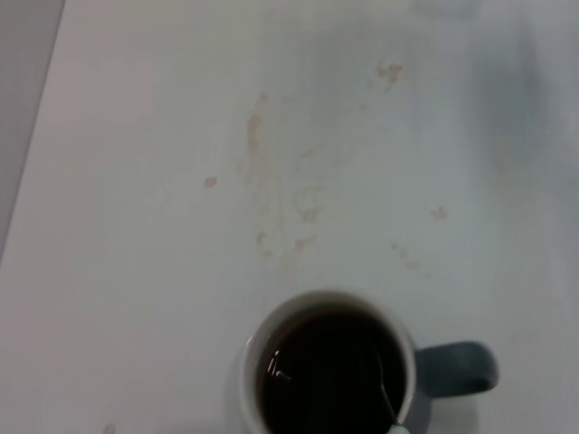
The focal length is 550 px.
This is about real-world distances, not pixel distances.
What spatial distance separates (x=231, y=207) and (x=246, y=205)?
0.038ft

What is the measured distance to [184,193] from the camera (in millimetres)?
410

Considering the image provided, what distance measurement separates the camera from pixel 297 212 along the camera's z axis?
0.380 m

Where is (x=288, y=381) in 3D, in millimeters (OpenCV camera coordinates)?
(3, 92, 314)

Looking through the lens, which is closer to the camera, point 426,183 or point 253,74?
point 426,183

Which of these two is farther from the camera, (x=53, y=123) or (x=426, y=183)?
(x=53, y=123)

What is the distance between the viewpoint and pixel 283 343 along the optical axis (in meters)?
0.319

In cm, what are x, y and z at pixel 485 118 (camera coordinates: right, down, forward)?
(13.7, -6.9, 37.8)

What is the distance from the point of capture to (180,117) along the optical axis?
1.449ft

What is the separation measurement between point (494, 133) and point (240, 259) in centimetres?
19.1

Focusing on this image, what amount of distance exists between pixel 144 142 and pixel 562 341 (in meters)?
0.322

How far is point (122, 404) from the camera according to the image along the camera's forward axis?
1.150ft

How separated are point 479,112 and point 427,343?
16.5cm

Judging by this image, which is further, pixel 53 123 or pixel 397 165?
pixel 53 123

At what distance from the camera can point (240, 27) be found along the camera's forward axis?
46.8 centimetres

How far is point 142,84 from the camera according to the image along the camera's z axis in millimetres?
466

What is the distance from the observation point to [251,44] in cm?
45.7

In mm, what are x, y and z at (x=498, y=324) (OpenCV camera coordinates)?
(123, 60, 319)

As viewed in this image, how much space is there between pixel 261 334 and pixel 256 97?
0.200m

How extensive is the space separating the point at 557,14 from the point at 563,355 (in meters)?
0.247

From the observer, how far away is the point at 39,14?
1.652ft
